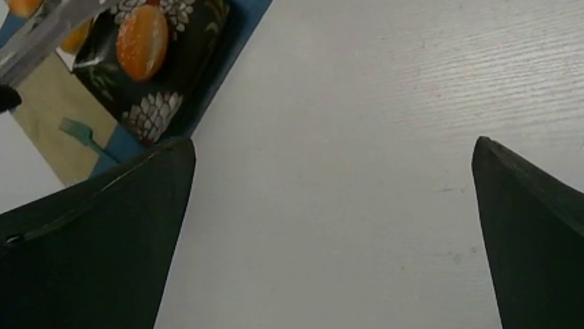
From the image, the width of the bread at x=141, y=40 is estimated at 5.6 centimetres.
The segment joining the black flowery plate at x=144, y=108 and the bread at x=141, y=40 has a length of 8.0 centimetres.
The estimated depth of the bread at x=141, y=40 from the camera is 59.1 centimetres.
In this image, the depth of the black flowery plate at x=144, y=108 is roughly 61.5 centimetres.
